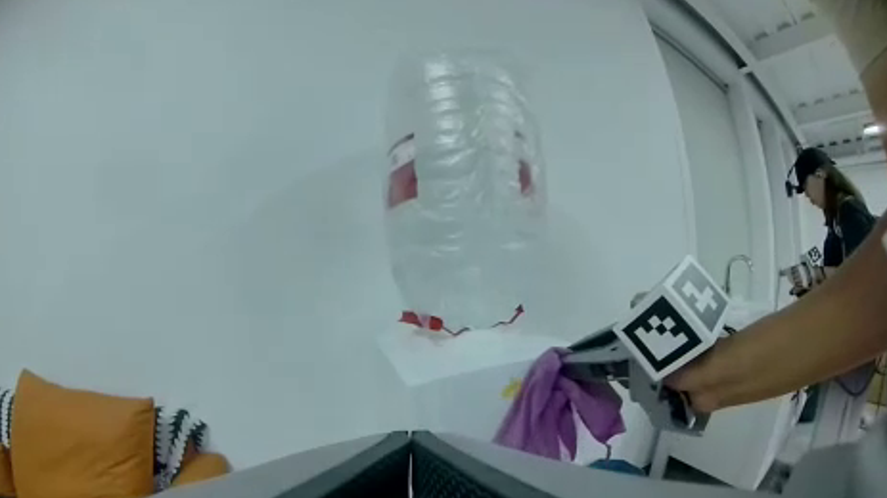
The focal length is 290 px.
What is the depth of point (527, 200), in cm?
39.0
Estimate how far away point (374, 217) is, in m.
0.672
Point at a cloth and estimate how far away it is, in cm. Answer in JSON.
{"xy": [541, 424], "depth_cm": 33.8}
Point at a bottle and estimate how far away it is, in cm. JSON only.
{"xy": [464, 167], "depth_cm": 37.5}
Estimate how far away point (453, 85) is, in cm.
37.4
